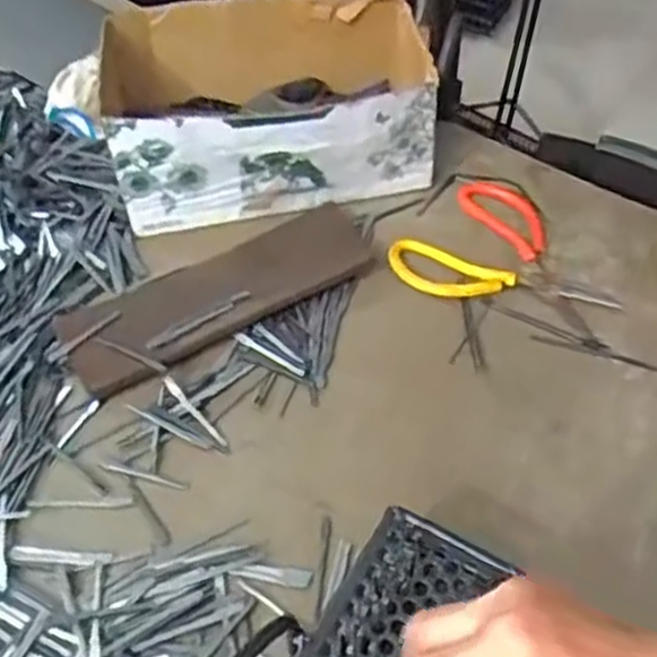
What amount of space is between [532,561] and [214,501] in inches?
8.32

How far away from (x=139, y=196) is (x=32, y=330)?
0.149 metres

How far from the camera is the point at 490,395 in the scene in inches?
23.54

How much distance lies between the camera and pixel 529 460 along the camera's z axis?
0.566m

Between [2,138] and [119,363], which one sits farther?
[2,138]

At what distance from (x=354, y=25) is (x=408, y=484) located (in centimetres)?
48.1

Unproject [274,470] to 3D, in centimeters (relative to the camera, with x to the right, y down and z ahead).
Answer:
(-3.8, 9.9, 56.3)

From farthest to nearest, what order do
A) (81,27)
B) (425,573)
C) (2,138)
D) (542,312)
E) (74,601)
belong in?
(81,27), (2,138), (542,312), (74,601), (425,573)

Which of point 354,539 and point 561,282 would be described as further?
point 561,282

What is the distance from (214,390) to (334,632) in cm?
23.6

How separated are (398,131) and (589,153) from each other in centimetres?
18.1

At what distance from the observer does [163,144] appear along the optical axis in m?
0.659

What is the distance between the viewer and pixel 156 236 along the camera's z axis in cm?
72.8

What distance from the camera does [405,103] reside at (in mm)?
670

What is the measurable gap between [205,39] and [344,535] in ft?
1.720

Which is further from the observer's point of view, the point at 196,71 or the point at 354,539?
the point at 196,71

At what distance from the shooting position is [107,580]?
0.504m

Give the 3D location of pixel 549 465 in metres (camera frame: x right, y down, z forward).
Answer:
(0.153, 0.095, 0.563)

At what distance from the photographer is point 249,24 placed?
810 millimetres

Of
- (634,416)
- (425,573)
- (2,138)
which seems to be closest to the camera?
(425,573)

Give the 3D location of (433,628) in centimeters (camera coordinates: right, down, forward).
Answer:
(4.5, 12.9, 35.0)

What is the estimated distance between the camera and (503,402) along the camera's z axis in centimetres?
59.5

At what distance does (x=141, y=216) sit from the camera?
0.713 meters
